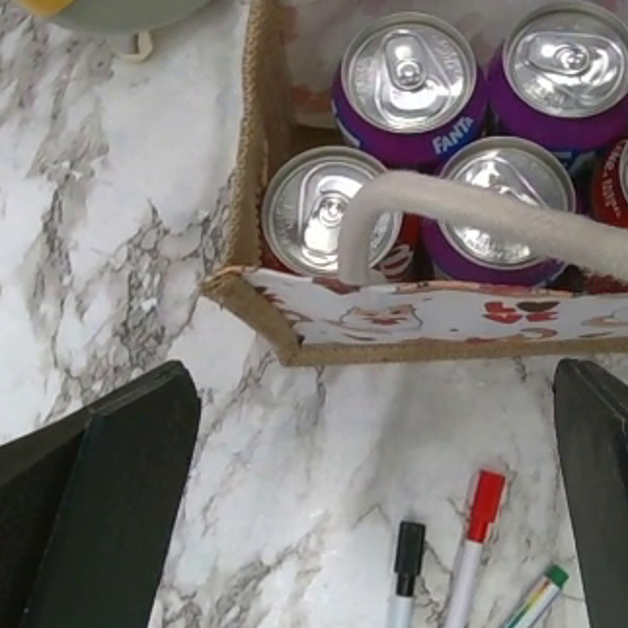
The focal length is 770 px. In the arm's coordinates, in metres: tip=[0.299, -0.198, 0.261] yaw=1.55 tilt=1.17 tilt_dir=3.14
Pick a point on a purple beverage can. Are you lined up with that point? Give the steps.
Purple beverage can: pixel (410, 86)
Spot straight below the gripper: (411, 460)
Gap right in the image ≈ 0.004 m
Gap up in the image ≈ 0.137 m
Image right, in the arm's axes = (cos(yaw), sin(yaw)) = (cos(1.55), sin(1.55)) = (0.021, 1.000)
Image up, in the arm's axes = (-sin(yaw), cos(yaw)) = (-1.000, 0.021)
Move = gap right × image right + gap up × image up = 0.004 × (0.021, 1.000) + 0.137 × (-1.000, 0.021) = (-0.137, 0.007) m
Goal = tip + move = (0.299, -0.198) + (-0.137, 0.007) = (0.162, -0.191) m
Length of the move = √((-0.137)² + 0.007²) = 0.137 m
Lined up (within 0.02 m)? 0.137 ≥ 0.02, so no
